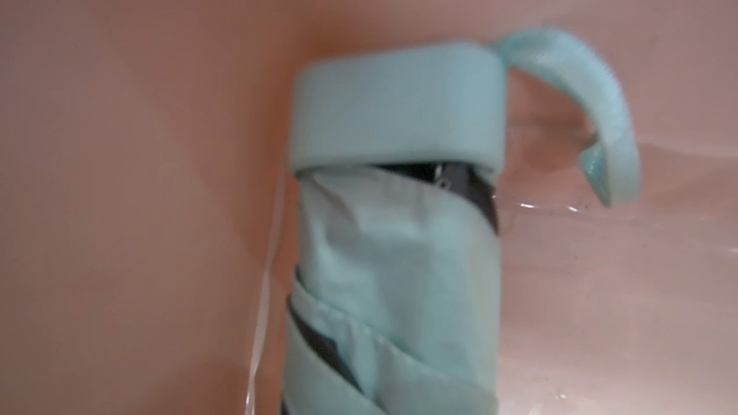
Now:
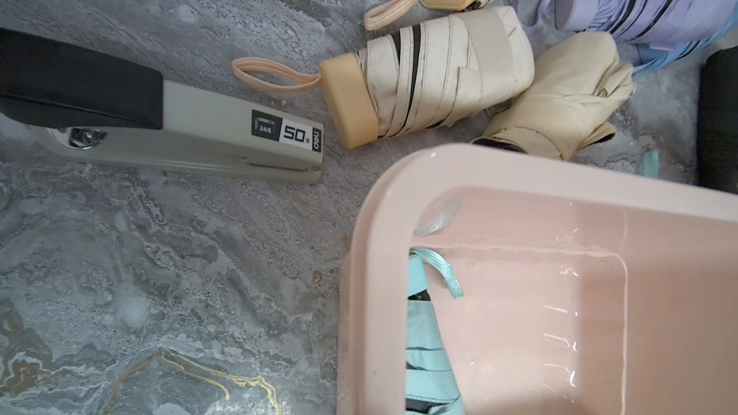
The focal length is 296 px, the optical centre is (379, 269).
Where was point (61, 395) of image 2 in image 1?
out of view
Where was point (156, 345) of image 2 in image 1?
out of view
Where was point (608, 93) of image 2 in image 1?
out of view
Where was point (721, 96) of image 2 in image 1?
out of view
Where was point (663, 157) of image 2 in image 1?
out of view
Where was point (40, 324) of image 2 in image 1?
out of view
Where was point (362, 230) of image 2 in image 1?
moved
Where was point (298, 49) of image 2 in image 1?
out of view
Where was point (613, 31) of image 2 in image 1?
out of view
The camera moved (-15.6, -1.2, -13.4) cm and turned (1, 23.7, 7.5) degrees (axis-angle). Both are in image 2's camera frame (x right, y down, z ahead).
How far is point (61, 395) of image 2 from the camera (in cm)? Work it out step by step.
In image 1: out of view, so can't triangulate
Depth by eye ~ 16.6 cm
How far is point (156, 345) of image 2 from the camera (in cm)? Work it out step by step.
In image 1: out of view, so can't triangulate
Depth by eye ~ 18.0 cm
